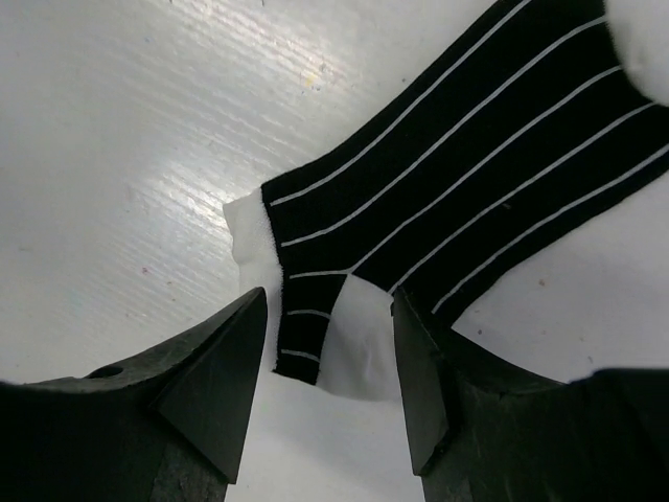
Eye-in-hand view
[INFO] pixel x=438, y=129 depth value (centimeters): 15.1
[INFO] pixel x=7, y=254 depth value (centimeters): 17.9
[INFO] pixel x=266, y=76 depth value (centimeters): 15.5
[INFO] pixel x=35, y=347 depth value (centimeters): 18.8
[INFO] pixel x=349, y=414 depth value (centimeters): 18.3
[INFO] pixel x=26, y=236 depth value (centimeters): 17.7
